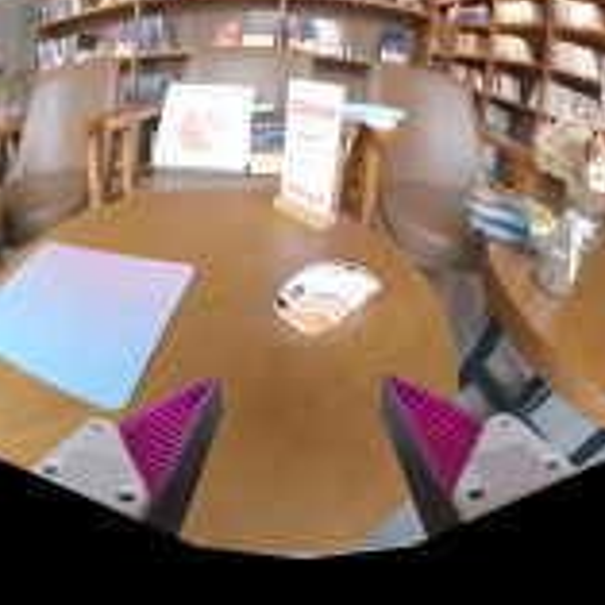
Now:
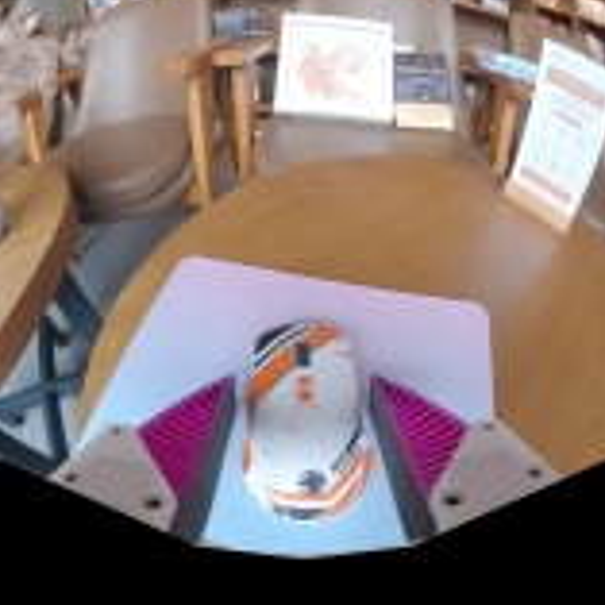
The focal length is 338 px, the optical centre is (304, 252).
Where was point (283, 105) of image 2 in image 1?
[161, 161]
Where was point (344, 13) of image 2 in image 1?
[219, 80]
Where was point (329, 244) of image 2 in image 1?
[120, 237]
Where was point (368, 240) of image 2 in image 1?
[143, 235]
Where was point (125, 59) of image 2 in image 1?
[54, 117]
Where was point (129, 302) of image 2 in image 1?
[13, 263]
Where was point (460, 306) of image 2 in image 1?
[179, 267]
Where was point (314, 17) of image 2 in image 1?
[192, 85]
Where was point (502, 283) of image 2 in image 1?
[224, 257]
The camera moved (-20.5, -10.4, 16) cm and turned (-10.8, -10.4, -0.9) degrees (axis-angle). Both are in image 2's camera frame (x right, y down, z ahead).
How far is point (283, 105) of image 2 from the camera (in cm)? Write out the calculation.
Same point in image 1: (161, 161)
Lens distortion: too large to triangulate
Depth ≈ 75.6 cm
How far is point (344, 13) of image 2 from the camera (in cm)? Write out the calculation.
Same point in image 1: (219, 80)
Lens distortion: too large to triangulate
Depth ≈ 73.6 cm
